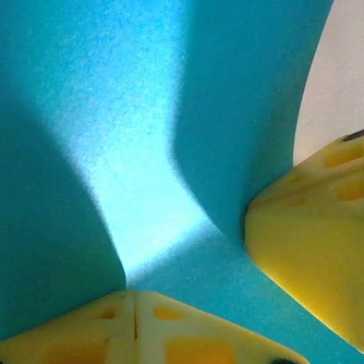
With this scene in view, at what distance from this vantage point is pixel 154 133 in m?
0.094

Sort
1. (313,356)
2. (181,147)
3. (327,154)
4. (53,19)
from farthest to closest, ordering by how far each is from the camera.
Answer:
1. (313,356)
2. (327,154)
3. (181,147)
4. (53,19)

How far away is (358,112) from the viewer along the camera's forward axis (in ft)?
0.509

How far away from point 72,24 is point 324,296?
0.258 feet

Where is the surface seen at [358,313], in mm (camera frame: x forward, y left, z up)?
(95, -36, -27)

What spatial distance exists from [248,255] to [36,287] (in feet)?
0.198

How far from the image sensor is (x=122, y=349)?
0.069 m

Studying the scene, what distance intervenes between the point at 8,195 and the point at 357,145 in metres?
0.092

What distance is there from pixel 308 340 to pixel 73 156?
0.102 meters

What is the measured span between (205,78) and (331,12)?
64 millimetres

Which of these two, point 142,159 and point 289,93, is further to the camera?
point 289,93

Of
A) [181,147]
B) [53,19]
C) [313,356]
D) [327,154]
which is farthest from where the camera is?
[313,356]

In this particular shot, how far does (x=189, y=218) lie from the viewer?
0.103m

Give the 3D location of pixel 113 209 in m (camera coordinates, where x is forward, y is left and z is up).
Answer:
(0.089, 0.014, -0.006)

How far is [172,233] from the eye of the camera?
101 millimetres

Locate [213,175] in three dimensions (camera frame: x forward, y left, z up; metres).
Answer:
(0.108, -0.007, 0.002)

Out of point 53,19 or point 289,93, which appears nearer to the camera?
point 53,19

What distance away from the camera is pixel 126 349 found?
0.069 metres

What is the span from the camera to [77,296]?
86 mm

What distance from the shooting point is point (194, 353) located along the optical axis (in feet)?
0.245

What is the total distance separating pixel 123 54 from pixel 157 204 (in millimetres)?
33

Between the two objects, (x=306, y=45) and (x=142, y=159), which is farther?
(x=306, y=45)

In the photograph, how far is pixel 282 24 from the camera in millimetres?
123
